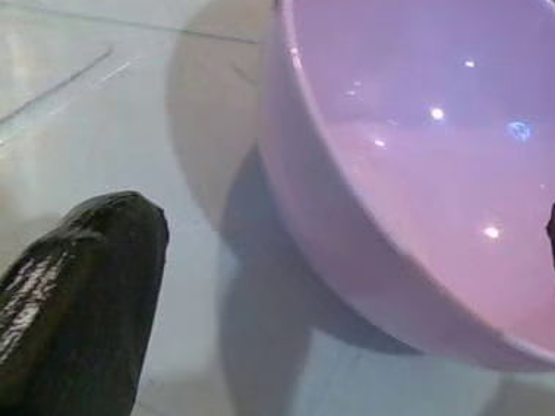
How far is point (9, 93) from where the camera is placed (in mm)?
161

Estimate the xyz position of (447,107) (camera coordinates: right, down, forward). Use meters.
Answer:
(0.061, -0.036, 0.208)

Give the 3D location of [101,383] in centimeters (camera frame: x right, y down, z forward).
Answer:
(-2.1, 2.1, 7.6)

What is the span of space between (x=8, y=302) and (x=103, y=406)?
0.02m

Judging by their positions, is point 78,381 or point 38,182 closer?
point 78,381

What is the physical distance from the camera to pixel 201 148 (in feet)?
0.58

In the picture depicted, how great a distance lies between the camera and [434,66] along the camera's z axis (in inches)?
7.96

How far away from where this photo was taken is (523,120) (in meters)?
0.21

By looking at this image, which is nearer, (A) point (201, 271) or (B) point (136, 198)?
(B) point (136, 198)

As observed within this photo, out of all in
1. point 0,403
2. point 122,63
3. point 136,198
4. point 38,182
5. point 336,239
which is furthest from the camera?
point 122,63

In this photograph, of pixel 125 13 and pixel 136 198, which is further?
pixel 125 13

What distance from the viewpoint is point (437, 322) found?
4.85 inches

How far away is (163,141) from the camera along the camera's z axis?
0.17 metres

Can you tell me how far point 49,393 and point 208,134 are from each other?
0.12m

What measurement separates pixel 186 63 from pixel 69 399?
0.455ft

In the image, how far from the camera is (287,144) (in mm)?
129

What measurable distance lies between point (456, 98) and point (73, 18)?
12.7 centimetres

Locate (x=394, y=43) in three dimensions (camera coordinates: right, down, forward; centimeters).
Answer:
(3.9, -5.5, 19.4)

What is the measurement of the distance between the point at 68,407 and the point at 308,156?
0.228 feet

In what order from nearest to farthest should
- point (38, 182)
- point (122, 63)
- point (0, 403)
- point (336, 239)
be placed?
point (0, 403), point (336, 239), point (38, 182), point (122, 63)

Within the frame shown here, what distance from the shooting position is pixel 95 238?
0.08m

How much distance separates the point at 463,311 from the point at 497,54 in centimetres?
12.1

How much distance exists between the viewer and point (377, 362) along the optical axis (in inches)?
6.73
